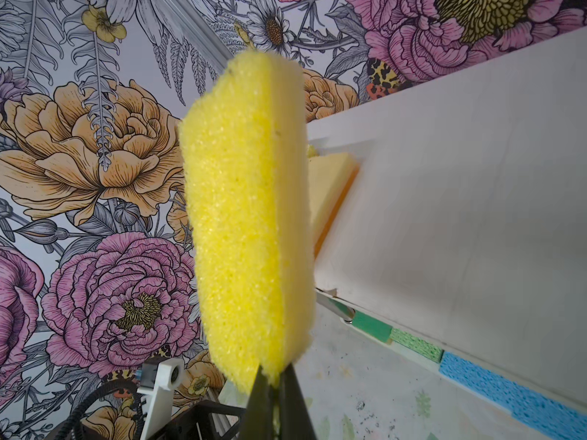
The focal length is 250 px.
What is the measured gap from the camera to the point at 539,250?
122 mm

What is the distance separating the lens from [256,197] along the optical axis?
7.9cm

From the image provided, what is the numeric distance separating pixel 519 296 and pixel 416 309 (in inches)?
1.68

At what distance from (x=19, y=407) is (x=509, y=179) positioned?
0.850 meters

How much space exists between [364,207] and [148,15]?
635 millimetres

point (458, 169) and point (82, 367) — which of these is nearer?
point (458, 169)

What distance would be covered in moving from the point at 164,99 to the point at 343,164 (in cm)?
52.6

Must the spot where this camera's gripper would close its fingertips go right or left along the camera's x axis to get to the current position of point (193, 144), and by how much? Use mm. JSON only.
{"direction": "left", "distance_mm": 35}

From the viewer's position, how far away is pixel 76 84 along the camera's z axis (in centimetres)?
46.6

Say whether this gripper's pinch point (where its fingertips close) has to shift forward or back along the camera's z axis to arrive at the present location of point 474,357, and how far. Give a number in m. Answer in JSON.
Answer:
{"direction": "forward", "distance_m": 0.023}

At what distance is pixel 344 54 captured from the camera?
1.572ft

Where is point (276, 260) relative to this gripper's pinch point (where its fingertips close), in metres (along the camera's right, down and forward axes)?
(0.002, -0.043, -0.014)

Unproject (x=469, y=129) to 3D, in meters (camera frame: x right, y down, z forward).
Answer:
(0.118, -0.057, 0.181)

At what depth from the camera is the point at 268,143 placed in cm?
7.6

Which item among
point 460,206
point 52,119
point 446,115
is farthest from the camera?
point 52,119

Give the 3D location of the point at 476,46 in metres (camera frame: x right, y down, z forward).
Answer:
(0.249, -0.223, 0.373)

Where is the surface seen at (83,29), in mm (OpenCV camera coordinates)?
(-407, -345, 466)

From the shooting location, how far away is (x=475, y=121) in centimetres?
18.1

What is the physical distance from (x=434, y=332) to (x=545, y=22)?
396 mm

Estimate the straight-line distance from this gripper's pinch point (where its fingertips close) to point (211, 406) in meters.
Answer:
0.342

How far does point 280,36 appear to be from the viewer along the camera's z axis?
20.21 inches

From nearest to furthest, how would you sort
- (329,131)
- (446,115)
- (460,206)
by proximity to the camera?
(460,206), (446,115), (329,131)

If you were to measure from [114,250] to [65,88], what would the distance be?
1.029 ft

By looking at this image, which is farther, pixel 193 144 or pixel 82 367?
pixel 82 367

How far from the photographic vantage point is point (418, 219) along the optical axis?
16.9 centimetres

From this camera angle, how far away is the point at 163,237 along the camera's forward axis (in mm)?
590
